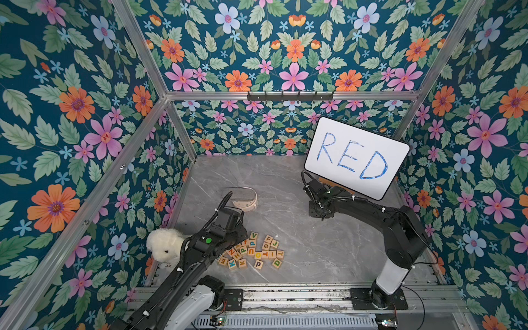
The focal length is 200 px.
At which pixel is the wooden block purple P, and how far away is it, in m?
(258, 264), 0.810 m
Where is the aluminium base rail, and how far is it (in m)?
(271, 299), 0.765 m
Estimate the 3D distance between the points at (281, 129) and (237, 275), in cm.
75.0
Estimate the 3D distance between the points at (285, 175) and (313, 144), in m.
0.242
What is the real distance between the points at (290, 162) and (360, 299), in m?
0.744
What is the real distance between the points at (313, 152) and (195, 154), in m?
0.736
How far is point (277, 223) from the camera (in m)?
0.955
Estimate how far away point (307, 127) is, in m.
1.108
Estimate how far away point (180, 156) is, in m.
1.140
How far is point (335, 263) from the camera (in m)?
0.842
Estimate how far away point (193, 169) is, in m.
1.224
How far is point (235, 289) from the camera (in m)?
0.773
